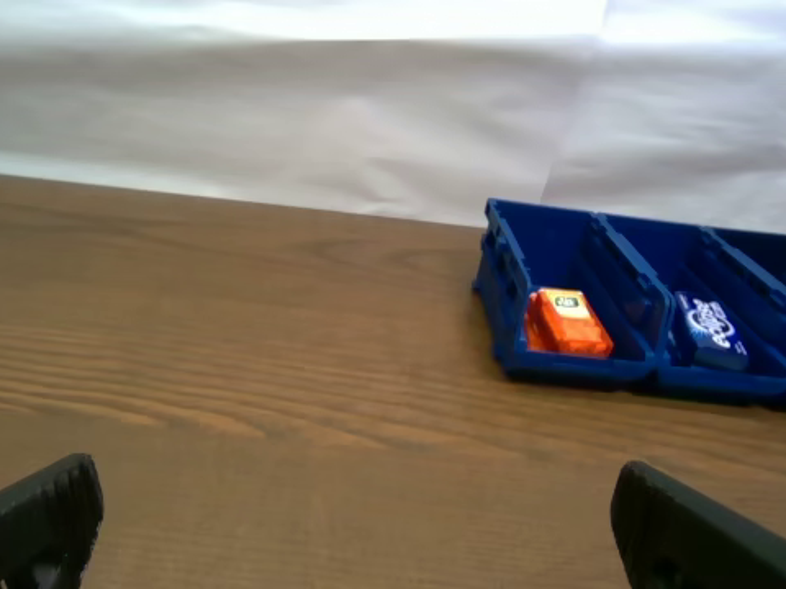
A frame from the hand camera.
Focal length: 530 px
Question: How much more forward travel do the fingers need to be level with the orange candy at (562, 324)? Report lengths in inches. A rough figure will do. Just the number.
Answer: 10

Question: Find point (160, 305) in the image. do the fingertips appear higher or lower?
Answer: lower

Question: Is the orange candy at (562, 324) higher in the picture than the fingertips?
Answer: yes

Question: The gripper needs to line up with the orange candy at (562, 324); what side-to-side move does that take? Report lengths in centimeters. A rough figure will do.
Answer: 14 to the right

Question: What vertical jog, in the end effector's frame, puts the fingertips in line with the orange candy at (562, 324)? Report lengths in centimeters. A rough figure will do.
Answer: 11 down

